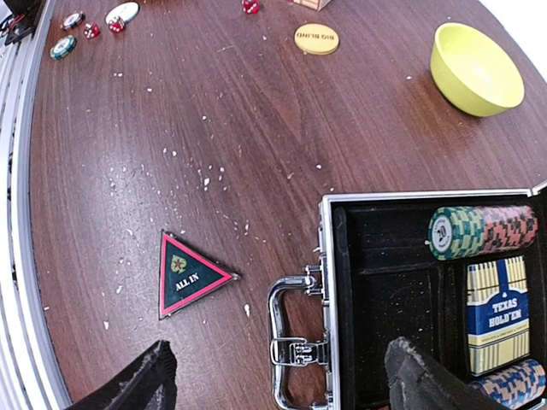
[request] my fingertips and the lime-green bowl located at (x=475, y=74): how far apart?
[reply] 34.9 centimetres
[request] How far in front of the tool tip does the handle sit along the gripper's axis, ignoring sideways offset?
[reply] 6.0 centimetres
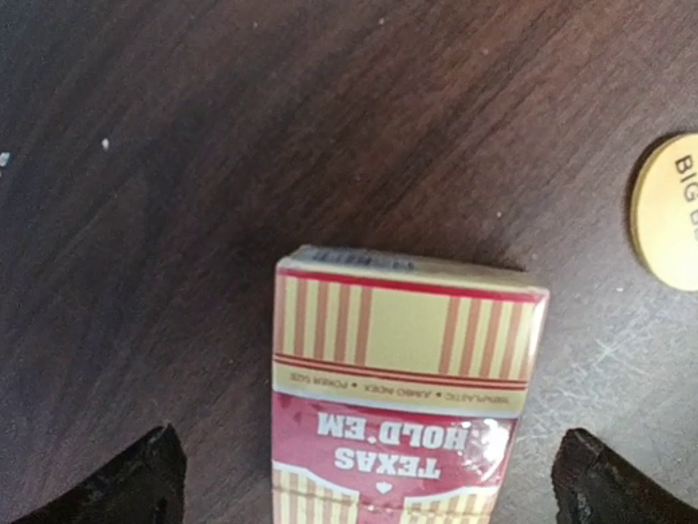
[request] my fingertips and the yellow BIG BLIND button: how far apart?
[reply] 11.6 centimetres
